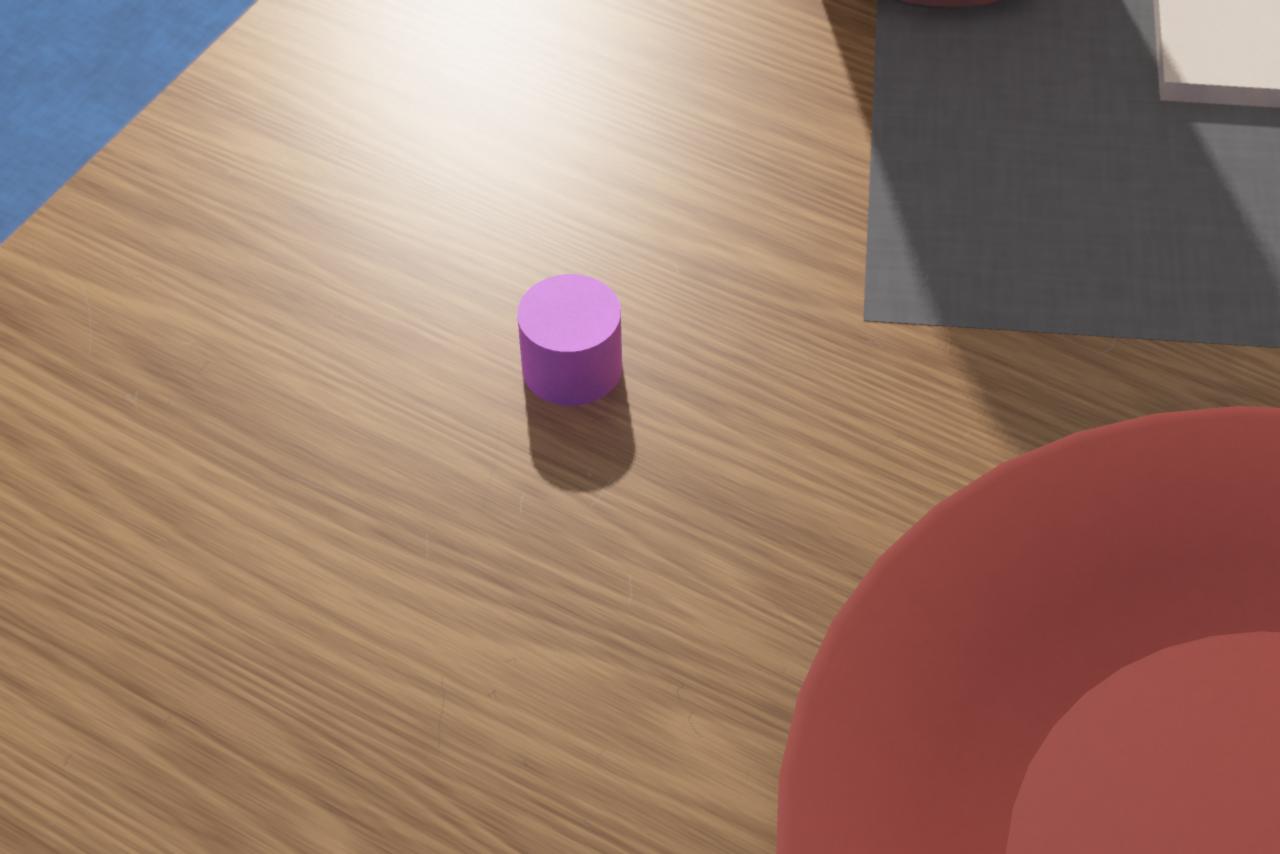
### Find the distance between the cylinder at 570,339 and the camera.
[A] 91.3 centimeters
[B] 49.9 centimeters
B

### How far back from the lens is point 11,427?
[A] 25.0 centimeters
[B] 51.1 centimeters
B

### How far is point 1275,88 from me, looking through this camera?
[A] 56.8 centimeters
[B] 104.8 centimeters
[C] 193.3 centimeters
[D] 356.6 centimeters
A

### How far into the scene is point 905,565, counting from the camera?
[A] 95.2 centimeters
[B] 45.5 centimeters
B

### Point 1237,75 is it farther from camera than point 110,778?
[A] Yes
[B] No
A

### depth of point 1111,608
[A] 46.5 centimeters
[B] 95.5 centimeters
A

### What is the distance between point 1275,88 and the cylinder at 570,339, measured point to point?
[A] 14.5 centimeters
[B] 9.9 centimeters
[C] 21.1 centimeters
C

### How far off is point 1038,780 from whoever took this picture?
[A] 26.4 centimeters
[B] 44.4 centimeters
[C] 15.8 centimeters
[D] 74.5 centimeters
B

